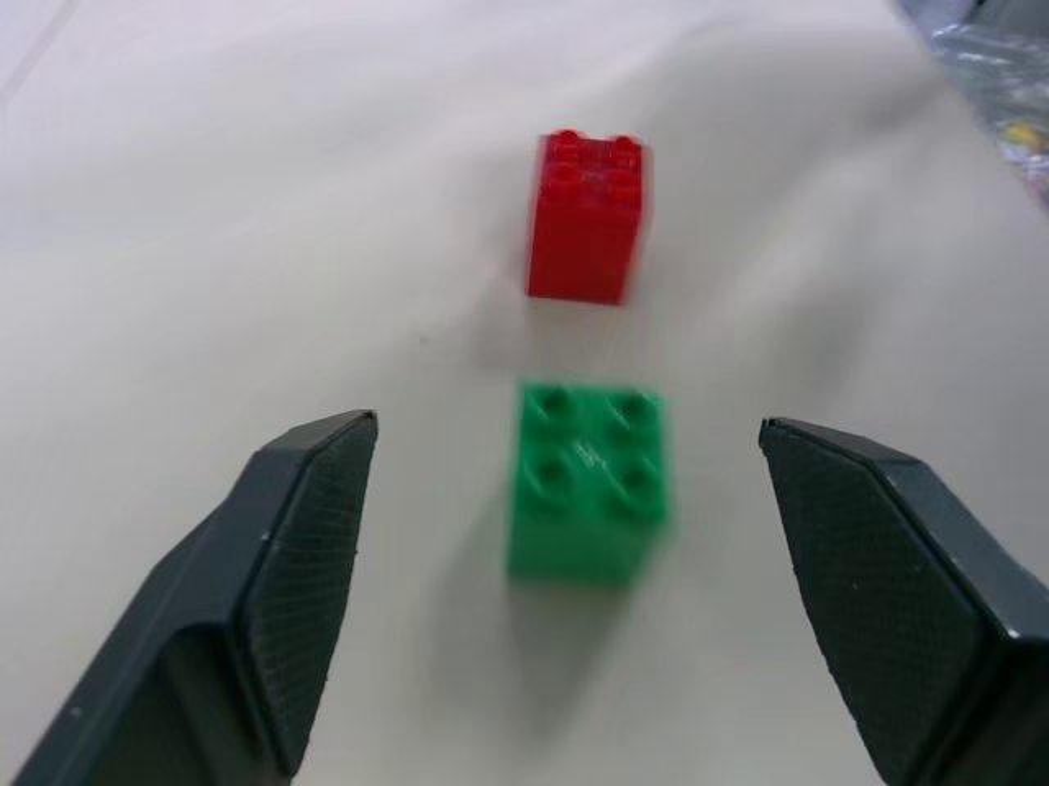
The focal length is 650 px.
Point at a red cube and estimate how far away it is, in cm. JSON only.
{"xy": [587, 216], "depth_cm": 18.0}
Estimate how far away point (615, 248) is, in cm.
18.7
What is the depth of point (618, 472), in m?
0.125
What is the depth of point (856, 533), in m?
0.076
